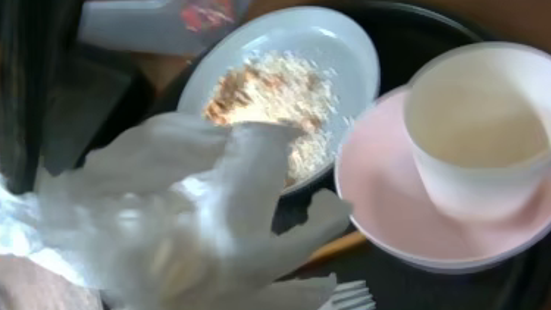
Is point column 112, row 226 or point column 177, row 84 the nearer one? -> point column 112, row 226
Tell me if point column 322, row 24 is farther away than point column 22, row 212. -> yes
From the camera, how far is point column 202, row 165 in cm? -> around 10.4 cm
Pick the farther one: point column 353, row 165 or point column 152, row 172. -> point column 353, row 165
